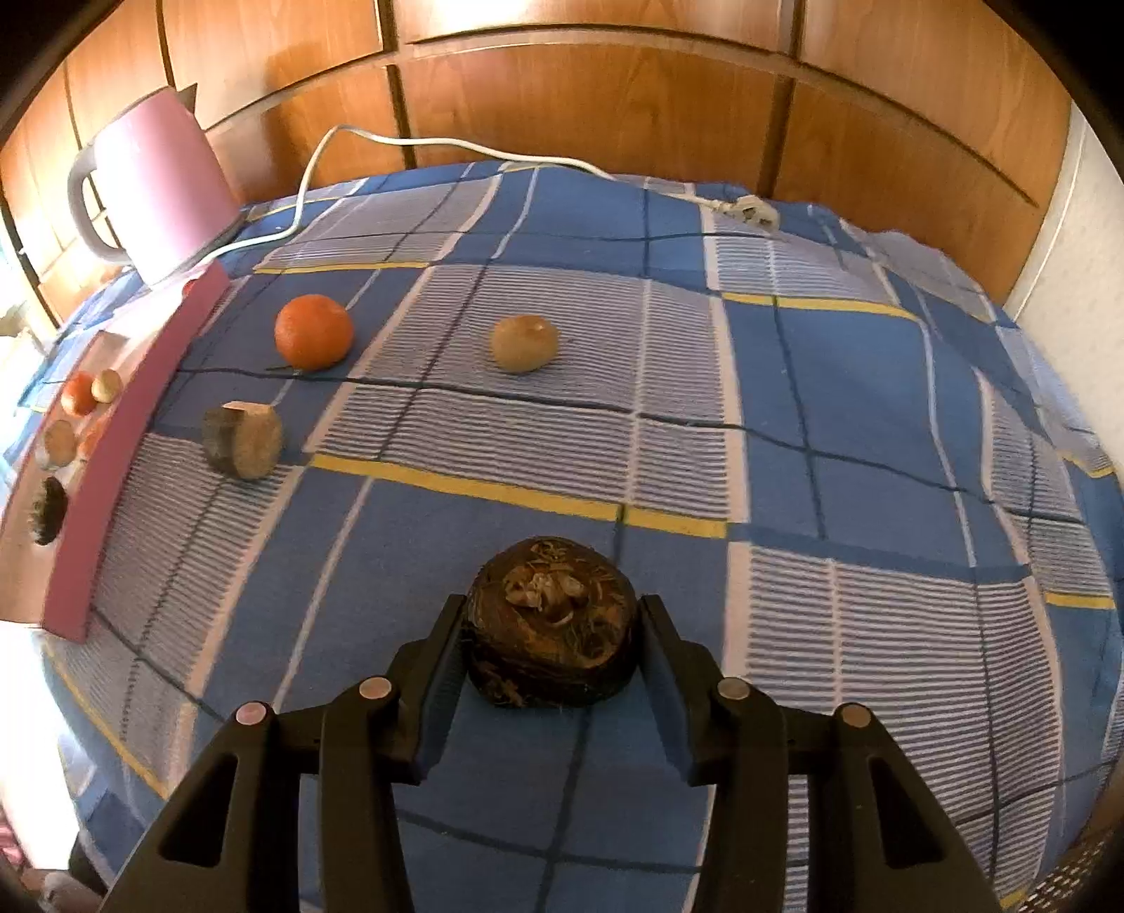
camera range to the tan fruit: 6.7 inches
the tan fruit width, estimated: 1.2 inches
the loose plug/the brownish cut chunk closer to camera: the brownish cut chunk
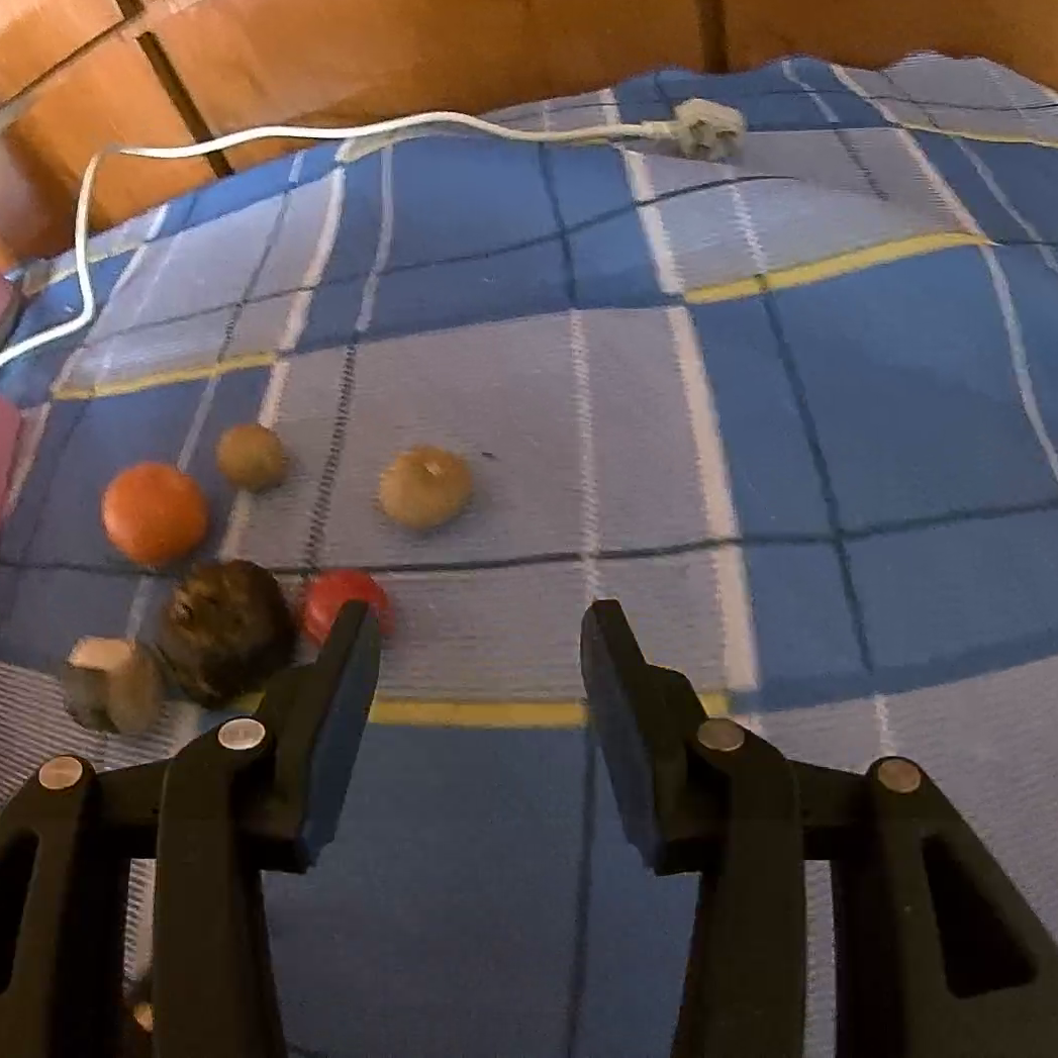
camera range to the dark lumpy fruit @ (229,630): 6.7 inches
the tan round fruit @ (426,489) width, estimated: 1.2 inches
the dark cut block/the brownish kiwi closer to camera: the dark cut block
